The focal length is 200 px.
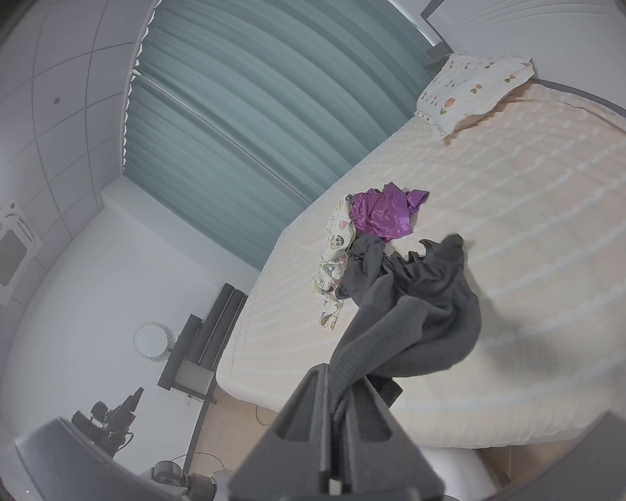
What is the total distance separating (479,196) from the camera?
13.45 inches

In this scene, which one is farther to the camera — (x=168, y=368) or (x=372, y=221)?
(x=168, y=368)

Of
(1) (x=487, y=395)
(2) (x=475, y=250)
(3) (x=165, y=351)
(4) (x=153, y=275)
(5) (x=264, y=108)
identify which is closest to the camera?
(1) (x=487, y=395)

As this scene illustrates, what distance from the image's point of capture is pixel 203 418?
6.683ft

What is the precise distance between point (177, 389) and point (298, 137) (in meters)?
3.216

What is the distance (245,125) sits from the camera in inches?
63.27

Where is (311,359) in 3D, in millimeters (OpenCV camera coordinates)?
(-7, 294, 492)

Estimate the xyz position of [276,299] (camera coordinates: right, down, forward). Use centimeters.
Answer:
(-19.1, 24.7, 98.7)

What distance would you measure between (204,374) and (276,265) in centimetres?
230.3

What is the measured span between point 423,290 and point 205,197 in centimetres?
268.0

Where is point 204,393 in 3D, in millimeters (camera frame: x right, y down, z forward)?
(-1597, 1989, 2210)

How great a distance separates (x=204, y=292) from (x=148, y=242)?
45.84 inches

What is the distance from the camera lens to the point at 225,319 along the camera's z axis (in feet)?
8.442

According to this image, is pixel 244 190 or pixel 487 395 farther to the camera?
pixel 244 190

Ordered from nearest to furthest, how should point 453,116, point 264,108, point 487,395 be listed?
point 487,395 < point 453,116 < point 264,108

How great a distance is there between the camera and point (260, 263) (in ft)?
10.178

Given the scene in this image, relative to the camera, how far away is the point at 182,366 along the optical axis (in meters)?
2.181

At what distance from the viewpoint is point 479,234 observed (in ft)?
0.986

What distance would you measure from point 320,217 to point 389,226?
74.0 cm

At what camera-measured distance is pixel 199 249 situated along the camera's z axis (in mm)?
2735

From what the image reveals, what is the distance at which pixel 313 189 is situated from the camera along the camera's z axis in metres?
1.954

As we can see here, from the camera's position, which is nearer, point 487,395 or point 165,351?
point 487,395

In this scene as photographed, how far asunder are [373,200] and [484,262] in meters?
0.356
